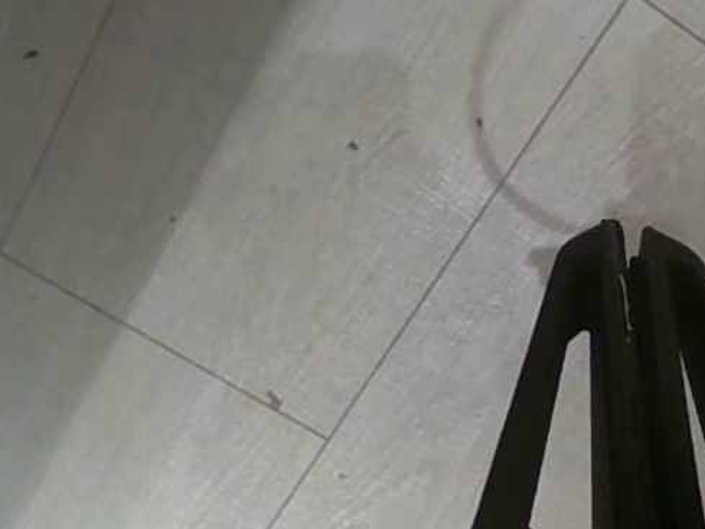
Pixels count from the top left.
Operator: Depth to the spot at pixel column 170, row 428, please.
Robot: 22 inches
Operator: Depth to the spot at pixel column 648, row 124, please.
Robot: 17 inches
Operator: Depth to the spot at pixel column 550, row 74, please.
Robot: 17 inches
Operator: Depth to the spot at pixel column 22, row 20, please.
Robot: 19 inches
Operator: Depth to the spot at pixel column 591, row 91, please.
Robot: 17 inches
